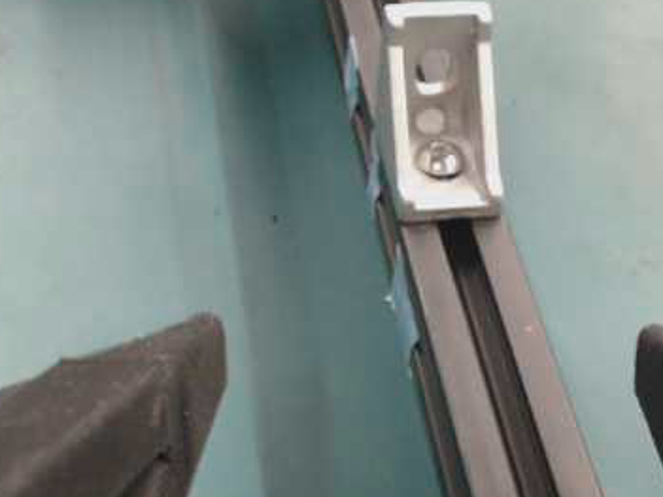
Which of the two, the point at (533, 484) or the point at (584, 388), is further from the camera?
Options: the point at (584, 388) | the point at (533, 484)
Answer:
the point at (584, 388)
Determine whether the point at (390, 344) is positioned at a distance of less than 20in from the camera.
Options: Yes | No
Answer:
Yes
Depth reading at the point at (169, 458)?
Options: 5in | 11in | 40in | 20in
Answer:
5in
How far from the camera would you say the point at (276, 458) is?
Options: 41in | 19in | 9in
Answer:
9in
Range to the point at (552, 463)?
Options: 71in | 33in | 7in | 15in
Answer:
7in
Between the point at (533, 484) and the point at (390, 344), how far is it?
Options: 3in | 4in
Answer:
3in
